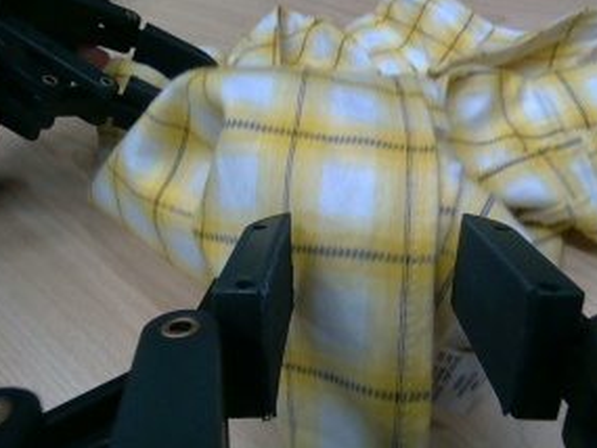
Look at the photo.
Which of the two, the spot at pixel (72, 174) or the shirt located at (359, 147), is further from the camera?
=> The farther one is the spot at pixel (72, 174).
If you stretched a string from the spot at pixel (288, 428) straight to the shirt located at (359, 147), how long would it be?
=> Just about 7.8 centimeters.
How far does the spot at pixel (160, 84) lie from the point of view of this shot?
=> Close to 23.5 centimeters.
